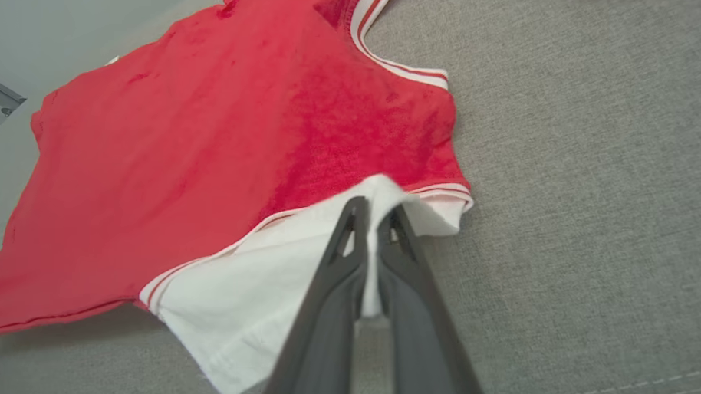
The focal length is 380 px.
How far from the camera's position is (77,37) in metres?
0.88

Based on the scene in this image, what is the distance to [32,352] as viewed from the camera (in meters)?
0.29

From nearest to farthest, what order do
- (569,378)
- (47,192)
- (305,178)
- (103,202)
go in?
1. (569,378)
2. (305,178)
3. (103,202)
4. (47,192)

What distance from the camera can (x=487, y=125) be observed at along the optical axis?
0.642 feet

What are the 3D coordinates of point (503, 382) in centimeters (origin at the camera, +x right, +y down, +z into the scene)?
(6.7, 8.1, 16.6)

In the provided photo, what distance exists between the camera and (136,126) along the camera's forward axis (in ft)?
1.10

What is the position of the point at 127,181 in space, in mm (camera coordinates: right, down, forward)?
(-179, -13, 305)

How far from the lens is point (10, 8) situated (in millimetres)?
803

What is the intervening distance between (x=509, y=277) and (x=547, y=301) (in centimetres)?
1.8

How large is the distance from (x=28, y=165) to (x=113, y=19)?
0.61 m

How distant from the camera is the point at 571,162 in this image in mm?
173

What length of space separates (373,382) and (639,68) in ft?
0.65

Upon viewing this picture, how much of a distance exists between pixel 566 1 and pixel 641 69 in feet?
0.20

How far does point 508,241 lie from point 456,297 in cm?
3.6

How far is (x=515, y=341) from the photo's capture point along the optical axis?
16.6cm

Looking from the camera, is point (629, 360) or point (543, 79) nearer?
point (629, 360)

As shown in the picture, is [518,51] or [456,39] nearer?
[518,51]

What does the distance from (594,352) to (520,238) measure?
54 millimetres

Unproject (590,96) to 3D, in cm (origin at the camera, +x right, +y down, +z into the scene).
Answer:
(11.8, -4.9, 17.8)

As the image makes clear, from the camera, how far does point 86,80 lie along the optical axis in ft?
1.39

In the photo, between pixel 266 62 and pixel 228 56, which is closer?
pixel 266 62

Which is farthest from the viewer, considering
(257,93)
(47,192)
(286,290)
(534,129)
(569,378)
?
(47,192)

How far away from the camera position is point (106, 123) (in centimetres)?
36.3
